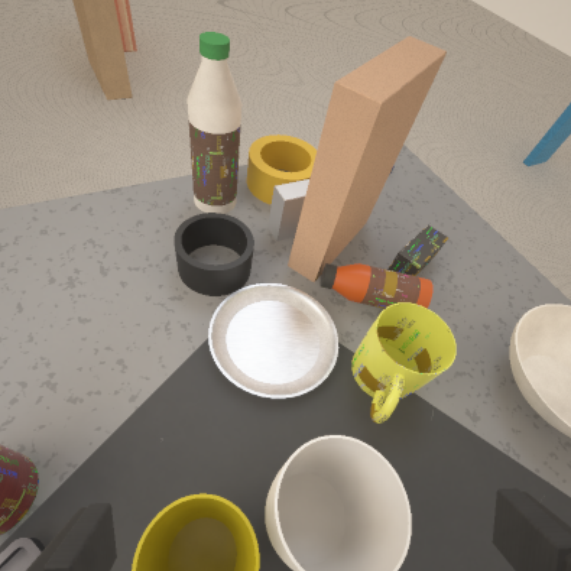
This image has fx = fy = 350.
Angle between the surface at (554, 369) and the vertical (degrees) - 90°
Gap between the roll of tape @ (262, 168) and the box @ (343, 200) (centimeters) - 5.0 centimeters
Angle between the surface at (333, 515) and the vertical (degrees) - 90°
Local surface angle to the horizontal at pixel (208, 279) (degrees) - 90°
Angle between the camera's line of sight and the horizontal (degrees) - 51°
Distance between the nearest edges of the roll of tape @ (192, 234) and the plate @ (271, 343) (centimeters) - 0.8 centimeters
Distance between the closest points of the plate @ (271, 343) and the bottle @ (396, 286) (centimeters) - 1.8 centimeters
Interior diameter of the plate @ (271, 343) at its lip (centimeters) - 14.0 centimeters
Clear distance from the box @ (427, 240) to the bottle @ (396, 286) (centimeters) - 1.0 centimeters
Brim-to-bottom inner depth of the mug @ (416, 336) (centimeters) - 7.7 centimeters
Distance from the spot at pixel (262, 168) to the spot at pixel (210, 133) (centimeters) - 10.8 centimeters
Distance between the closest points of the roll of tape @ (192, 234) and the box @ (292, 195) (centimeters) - 5.1 centimeters
